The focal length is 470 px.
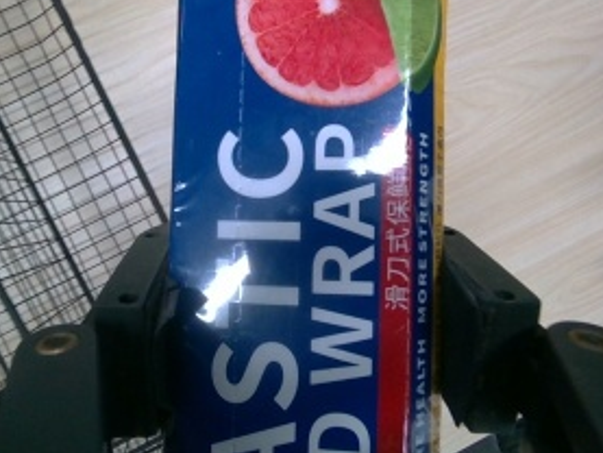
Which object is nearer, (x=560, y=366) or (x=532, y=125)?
(x=560, y=366)

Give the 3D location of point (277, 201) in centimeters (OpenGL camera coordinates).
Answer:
(-0.4, 0.4, -8.2)

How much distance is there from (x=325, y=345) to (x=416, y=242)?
2.3 centimetres

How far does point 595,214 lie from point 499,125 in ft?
0.362

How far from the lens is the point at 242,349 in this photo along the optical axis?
0.081 m

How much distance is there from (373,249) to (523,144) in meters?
0.358

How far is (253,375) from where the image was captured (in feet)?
0.263

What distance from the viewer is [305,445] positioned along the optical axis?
7.9 cm

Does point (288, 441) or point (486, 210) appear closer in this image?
point (288, 441)

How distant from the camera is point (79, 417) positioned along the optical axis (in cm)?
5.3

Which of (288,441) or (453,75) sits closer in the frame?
(288,441)

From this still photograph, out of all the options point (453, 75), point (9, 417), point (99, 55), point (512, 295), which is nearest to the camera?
point (9, 417)

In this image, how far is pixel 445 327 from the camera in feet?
0.282

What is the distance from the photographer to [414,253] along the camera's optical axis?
0.082 m

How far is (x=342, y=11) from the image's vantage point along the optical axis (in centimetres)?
8.2

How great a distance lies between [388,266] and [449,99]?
33.0 centimetres

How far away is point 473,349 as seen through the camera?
0.077 m

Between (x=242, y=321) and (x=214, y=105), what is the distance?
3.8 centimetres

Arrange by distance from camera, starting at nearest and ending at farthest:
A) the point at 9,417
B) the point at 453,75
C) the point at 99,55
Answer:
the point at 9,417, the point at 99,55, the point at 453,75

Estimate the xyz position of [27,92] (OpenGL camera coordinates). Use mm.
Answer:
(-189, 93, -306)

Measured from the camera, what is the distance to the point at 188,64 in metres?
0.083

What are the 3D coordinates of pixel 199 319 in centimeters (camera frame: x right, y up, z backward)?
(-1.8, -1.6, -8.2)

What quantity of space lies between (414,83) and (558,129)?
0.370 meters
